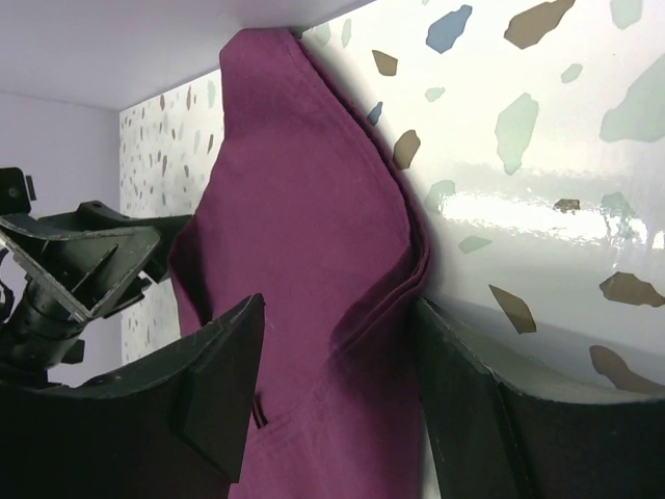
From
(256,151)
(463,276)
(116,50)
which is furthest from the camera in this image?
(116,50)

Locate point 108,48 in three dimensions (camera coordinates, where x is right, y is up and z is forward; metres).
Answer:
(-0.168, 0.150, 0.292)

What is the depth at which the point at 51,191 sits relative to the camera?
2.109ft

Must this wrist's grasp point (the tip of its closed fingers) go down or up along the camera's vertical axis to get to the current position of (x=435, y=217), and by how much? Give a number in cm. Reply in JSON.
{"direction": "up", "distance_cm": 3.1}

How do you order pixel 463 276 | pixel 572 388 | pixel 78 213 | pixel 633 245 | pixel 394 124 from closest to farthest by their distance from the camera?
pixel 572 388
pixel 633 245
pixel 463 276
pixel 394 124
pixel 78 213

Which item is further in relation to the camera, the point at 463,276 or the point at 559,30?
the point at 463,276

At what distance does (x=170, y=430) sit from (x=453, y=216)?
0.346ft

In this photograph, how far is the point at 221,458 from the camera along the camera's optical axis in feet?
0.32

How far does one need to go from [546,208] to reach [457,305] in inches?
1.68

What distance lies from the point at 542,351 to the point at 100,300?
30.4 cm

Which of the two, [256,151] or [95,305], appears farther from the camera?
[95,305]

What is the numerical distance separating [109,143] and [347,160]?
64.9 cm

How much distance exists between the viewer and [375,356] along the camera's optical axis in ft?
0.48

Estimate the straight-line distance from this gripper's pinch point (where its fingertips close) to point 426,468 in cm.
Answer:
7.0

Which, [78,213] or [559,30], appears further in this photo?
[78,213]

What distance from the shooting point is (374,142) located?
16.2 cm

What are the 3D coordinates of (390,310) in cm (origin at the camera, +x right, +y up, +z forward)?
(1.7, -1.9, 14.3)

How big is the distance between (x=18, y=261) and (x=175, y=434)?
328 millimetres

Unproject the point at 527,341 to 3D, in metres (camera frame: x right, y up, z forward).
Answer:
(0.055, -0.025, 0.119)

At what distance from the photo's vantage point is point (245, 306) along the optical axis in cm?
13.1

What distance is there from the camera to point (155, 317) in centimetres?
48.7

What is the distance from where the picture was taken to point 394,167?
15.6 centimetres

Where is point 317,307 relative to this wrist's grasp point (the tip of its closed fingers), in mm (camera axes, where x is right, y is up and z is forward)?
(-10, -6, 46)

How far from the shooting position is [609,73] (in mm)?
100

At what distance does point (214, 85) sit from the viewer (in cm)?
30.7

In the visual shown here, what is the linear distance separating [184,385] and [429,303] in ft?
0.28

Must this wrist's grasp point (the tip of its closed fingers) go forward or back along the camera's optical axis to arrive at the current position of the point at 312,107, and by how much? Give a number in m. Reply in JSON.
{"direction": "forward", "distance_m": 0.036}
